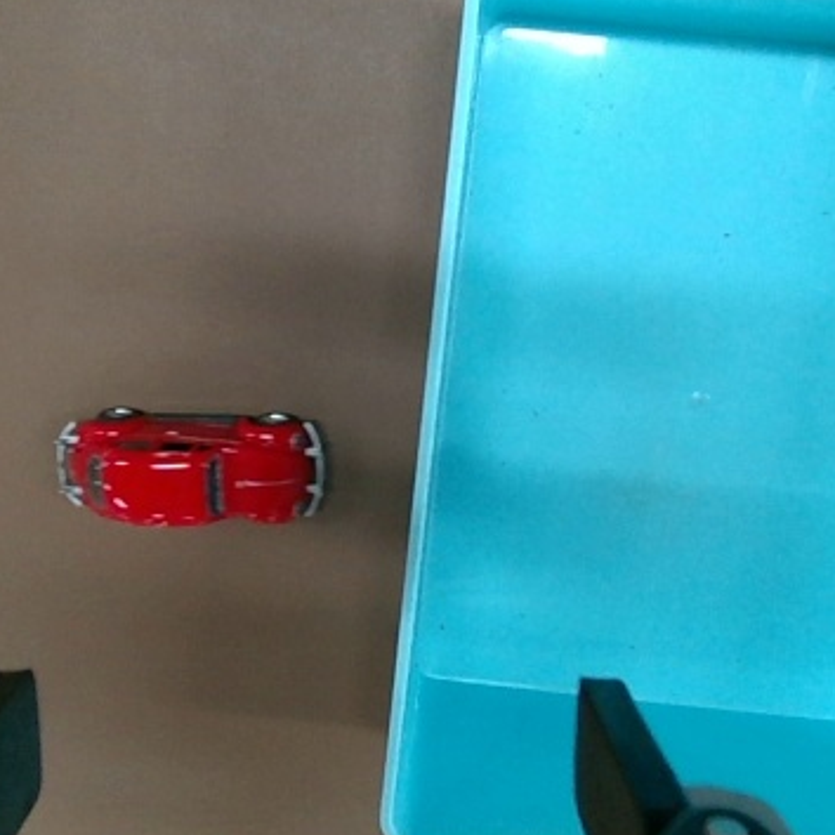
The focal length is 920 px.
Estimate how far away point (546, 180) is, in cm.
37.3
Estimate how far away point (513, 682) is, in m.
0.43
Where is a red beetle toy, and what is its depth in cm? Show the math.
Position in the image: (194, 472)
Opposite edges: (57, 468), (326, 468)
Apparent span = 326 - 57 = 269 px
Real span ≈ 11.9 cm
Distance = focal length × real span / apparent span = 920 × 11.9 / 269 = 40.7 cm
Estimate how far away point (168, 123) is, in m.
0.37
